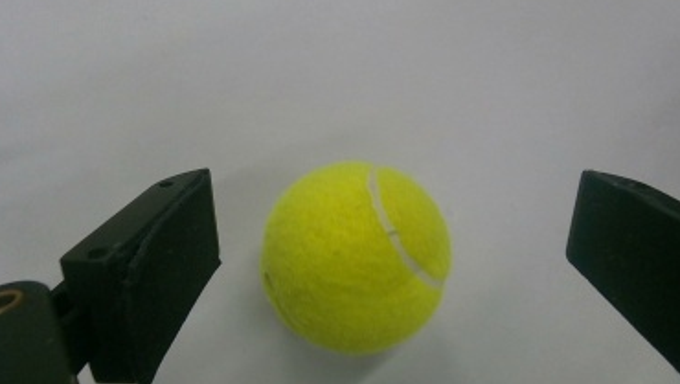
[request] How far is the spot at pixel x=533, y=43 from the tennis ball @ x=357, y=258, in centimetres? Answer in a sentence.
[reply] The tennis ball @ x=357, y=258 lies at a distance from the spot at pixel x=533, y=43 of about 21.7 centimetres.
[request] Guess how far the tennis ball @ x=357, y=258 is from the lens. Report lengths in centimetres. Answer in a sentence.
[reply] The camera sees the tennis ball @ x=357, y=258 at a depth of 11.4 centimetres.
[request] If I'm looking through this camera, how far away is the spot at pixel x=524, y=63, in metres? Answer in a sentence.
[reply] The depth of the spot at pixel x=524, y=63 is 0.244 metres.
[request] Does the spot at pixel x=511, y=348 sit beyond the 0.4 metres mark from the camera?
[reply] no
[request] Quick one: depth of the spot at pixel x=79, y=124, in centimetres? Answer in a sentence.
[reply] The spot at pixel x=79, y=124 sits 17.8 centimetres from the camera.
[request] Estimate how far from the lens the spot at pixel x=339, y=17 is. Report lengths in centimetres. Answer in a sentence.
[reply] The spot at pixel x=339, y=17 appears at a camera distance of 22.7 centimetres.
